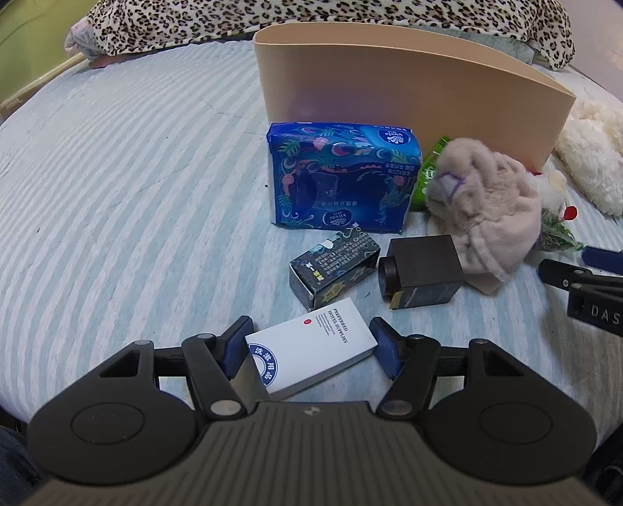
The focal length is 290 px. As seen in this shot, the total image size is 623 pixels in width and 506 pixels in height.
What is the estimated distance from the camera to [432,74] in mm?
141

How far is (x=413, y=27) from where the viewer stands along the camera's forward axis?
0.50m

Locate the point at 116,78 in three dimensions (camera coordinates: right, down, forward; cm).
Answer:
(-44.9, -40.3, 46.1)

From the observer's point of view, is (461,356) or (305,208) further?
(305,208)

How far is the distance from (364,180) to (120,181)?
0.23 meters

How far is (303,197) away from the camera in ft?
0.58

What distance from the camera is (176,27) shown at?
1.695 feet

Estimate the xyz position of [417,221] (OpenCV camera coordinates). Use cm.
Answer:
(7.9, -2.4, 20.5)

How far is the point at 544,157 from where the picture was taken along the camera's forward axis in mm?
196

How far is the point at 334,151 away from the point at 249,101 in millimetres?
235

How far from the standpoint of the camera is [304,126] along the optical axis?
0.16 meters

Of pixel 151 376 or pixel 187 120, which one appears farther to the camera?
pixel 187 120

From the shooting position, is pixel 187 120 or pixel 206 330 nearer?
pixel 206 330

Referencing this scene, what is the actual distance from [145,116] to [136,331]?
1.000 ft

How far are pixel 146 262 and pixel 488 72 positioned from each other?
0.26 m

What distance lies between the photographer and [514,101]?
149 millimetres

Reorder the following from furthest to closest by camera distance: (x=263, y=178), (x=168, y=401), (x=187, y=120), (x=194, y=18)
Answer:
(x=194, y=18)
(x=187, y=120)
(x=263, y=178)
(x=168, y=401)

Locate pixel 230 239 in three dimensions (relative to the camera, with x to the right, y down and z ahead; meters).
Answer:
(-0.054, -0.010, 0.188)

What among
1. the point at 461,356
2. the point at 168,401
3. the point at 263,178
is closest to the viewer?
the point at 168,401

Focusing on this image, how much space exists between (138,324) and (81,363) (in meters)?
0.05

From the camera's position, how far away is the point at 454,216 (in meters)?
0.16

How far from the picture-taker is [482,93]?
5.82 inches

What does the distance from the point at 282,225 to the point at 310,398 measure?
11.3 cm
